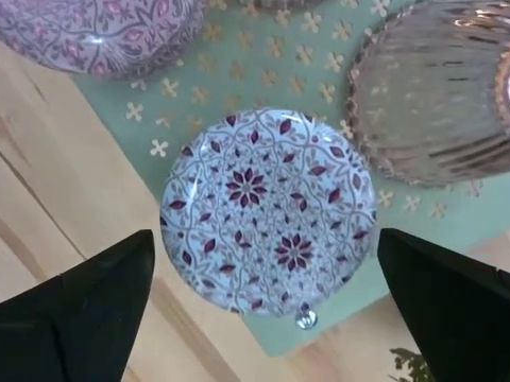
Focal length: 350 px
To put the patterned round tin seen at (111, 38) at the small round patterned dish seen at (269, 206), which way in the frame must it move? Answer with up or down.
down
Horizontal direction for moving the small round patterned dish seen at (269, 206) to the patterned round tin seen at (111, 38)? (left/right)
left
